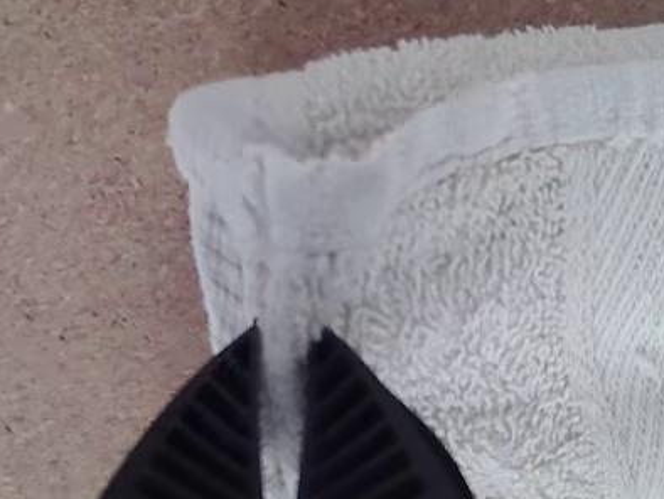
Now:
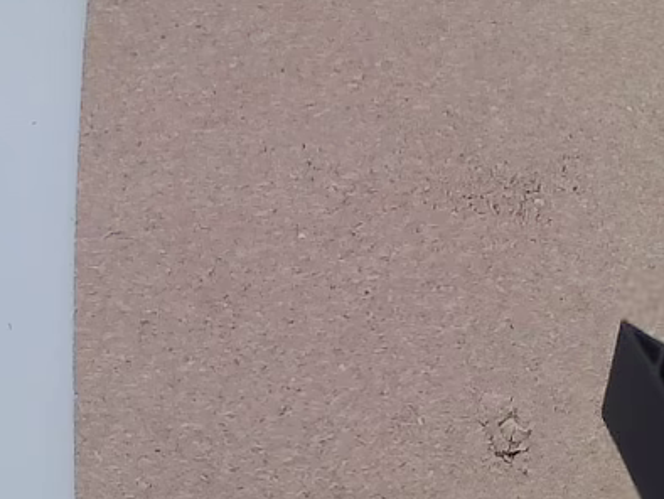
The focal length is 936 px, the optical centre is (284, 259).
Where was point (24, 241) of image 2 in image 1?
out of view
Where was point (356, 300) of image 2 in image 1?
out of view
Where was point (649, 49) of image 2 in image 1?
out of view
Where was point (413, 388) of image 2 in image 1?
[121, 128]
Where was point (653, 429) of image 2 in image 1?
on the gripper
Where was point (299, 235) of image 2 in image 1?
out of view
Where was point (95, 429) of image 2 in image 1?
out of view
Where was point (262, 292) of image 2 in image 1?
out of view
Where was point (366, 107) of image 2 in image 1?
out of view
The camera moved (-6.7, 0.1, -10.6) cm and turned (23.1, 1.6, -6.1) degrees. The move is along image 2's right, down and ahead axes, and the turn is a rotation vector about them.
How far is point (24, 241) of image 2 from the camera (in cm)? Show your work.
Same point in image 1: out of view, so can't triangulate
Depth ≈ 26.9 cm
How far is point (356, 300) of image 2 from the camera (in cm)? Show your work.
Same point in image 1: out of view, so can't triangulate
Depth ≈ 26.0 cm
